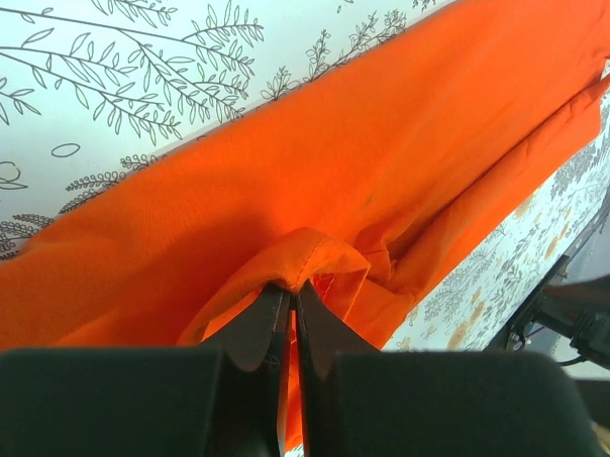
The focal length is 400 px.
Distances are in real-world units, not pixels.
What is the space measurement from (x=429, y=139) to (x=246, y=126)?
138 mm

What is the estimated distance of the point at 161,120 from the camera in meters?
0.135

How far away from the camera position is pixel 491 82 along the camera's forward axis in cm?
27.2

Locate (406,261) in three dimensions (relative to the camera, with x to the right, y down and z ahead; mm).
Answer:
(67, 22, 264)

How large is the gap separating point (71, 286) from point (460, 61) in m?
0.233

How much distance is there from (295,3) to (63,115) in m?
0.095

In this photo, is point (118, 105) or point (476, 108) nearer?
point (118, 105)

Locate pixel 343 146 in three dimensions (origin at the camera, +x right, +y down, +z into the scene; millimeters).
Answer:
(19, -40, 195)

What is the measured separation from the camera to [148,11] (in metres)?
0.120

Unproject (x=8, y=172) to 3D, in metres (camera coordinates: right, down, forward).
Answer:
(-0.085, -0.016, 0.111)

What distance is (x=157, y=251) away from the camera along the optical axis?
0.141 meters

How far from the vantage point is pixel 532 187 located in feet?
1.315

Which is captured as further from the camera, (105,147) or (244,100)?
(244,100)

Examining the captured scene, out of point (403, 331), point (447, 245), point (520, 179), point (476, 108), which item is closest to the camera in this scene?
point (476, 108)

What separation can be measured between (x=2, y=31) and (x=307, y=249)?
0.104 metres

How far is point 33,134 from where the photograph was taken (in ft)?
0.365

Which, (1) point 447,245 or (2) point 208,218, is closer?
(2) point 208,218

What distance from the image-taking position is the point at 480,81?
26.2 centimetres

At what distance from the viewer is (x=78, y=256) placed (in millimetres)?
123

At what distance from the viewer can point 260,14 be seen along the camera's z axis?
0.477ft

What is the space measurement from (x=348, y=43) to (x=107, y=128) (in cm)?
11.2

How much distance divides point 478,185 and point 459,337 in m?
0.207

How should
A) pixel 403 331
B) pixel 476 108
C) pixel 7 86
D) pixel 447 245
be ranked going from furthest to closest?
pixel 403 331
pixel 447 245
pixel 476 108
pixel 7 86
